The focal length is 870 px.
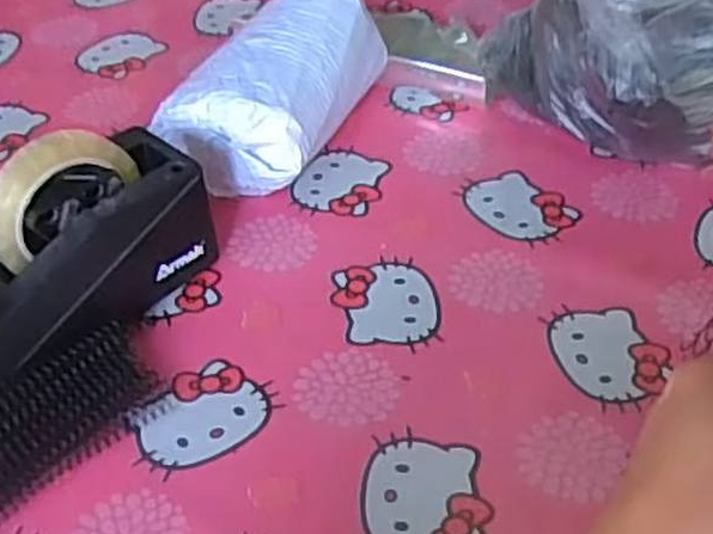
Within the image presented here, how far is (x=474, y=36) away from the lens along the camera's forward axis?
0.87m

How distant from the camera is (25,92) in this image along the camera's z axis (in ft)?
2.78

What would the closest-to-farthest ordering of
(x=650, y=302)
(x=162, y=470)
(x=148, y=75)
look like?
(x=162, y=470) → (x=650, y=302) → (x=148, y=75)

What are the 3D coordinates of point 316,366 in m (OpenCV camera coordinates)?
(-0.027, 0.067, 0.582)

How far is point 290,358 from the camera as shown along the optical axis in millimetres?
588

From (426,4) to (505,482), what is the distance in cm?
60.7

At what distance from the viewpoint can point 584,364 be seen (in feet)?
1.89

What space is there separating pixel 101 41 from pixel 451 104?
380 millimetres

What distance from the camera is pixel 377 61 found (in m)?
0.76

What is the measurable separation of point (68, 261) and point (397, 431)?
0.766 ft

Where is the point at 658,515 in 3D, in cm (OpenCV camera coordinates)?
(9.7, 8.0, 27.6)

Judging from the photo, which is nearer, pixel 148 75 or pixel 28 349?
pixel 28 349

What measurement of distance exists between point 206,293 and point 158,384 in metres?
0.09

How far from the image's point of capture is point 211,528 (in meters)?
0.50

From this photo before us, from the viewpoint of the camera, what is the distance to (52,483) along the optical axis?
1.694 feet

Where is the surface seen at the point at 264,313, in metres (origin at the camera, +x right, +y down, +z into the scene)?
(-0.065, 0.033, 0.621)

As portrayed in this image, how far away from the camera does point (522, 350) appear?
588mm

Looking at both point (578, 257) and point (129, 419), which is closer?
point (129, 419)

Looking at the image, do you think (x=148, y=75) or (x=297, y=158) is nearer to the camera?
(x=297, y=158)

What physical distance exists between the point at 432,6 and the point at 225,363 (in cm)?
53.1

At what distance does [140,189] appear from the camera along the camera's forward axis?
1.911 feet

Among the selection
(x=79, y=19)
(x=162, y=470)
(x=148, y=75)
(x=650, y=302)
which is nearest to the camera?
(x=162, y=470)

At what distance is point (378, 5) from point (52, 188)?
50.9 centimetres
